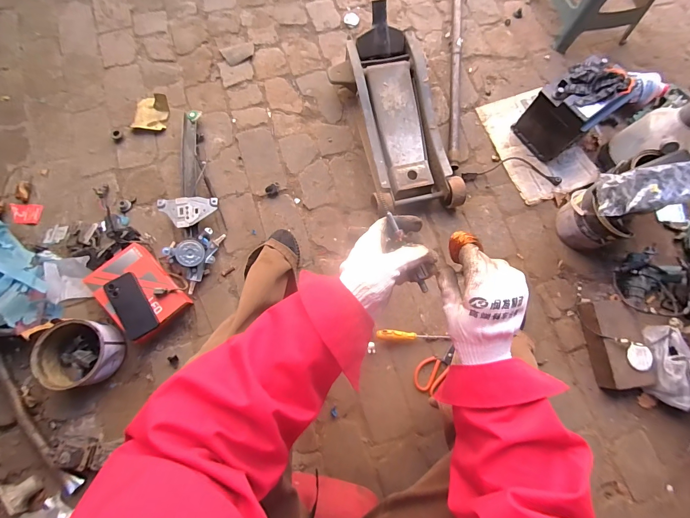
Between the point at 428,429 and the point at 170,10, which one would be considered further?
the point at 170,10

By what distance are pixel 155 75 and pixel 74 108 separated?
26.0 centimetres

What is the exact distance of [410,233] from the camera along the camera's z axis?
0.387 meters

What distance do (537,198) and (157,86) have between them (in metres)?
1.246

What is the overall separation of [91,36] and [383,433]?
4.989ft

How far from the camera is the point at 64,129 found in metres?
0.943

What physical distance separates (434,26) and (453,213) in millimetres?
691

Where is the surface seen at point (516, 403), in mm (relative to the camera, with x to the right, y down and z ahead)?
(191, 161, 355)

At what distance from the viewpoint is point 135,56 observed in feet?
3.403

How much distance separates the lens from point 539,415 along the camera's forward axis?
1.145 feet

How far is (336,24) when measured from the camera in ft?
3.655

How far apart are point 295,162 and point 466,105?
59.3cm

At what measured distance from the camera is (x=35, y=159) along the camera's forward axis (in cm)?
91.9

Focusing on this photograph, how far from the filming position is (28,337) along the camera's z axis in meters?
0.736

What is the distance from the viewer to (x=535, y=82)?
42.25 inches

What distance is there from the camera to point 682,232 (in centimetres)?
95.5

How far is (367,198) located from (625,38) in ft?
3.542

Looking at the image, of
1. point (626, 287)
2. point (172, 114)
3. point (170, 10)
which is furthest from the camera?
point (170, 10)

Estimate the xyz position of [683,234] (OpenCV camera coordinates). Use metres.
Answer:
(1.015, -0.075, 0.952)

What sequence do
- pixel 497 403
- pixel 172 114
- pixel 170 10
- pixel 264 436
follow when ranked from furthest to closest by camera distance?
pixel 170 10, pixel 172 114, pixel 497 403, pixel 264 436

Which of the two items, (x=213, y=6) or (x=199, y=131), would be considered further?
(x=213, y=6)

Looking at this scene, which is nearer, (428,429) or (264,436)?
(264,436)

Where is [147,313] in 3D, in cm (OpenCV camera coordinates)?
(-48.3, 13.2, 77.7)
